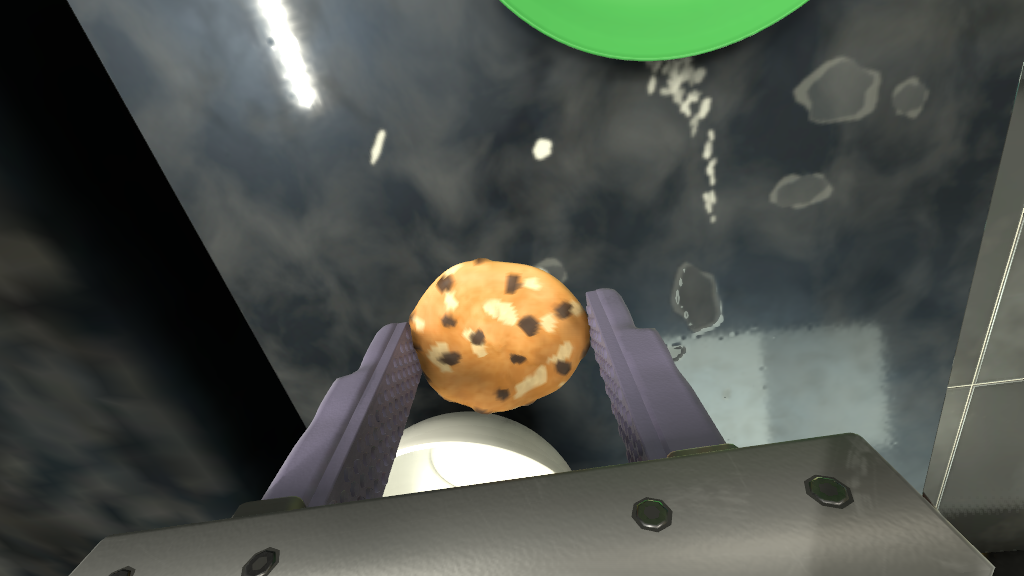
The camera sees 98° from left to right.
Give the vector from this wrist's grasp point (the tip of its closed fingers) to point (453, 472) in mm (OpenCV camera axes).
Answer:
(-39, 120, 174)

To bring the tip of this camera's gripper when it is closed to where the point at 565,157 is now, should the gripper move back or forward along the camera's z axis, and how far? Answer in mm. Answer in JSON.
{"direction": "forward", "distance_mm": 80}

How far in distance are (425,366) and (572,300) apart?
2.13 inches

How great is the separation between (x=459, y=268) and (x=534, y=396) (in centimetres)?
5.4

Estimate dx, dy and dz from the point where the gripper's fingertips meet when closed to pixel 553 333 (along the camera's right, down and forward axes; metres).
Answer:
(0.017, 0.000, -0.008)

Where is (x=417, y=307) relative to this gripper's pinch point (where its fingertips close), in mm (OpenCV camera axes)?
(-27, -9, -8)

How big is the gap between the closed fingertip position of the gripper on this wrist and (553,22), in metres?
0.134

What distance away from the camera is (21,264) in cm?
32.5

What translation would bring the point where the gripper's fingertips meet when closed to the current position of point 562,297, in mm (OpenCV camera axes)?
(19, -12, -13)

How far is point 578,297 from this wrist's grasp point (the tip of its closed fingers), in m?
0.123

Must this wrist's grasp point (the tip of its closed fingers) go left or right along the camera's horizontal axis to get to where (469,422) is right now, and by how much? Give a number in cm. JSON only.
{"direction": "left", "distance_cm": 2.0}

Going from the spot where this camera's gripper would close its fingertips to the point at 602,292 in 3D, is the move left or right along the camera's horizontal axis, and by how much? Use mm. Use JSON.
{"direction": "right", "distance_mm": 32}

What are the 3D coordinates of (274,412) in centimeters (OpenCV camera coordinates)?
(-25.4, 13.3, 47.9)

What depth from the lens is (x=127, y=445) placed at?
1.313ft

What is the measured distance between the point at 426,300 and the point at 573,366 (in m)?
0.054

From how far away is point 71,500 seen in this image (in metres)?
0.429

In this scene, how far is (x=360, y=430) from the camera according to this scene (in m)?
0.102

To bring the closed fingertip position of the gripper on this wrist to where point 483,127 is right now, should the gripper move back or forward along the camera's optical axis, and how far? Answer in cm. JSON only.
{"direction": "forward", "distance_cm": 7.5}

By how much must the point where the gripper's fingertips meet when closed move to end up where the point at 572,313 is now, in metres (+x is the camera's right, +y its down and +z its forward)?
(0.023, -0.007, -0.010)

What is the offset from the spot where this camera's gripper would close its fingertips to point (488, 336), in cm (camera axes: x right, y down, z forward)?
(-0.4, 0.1, -0.7)
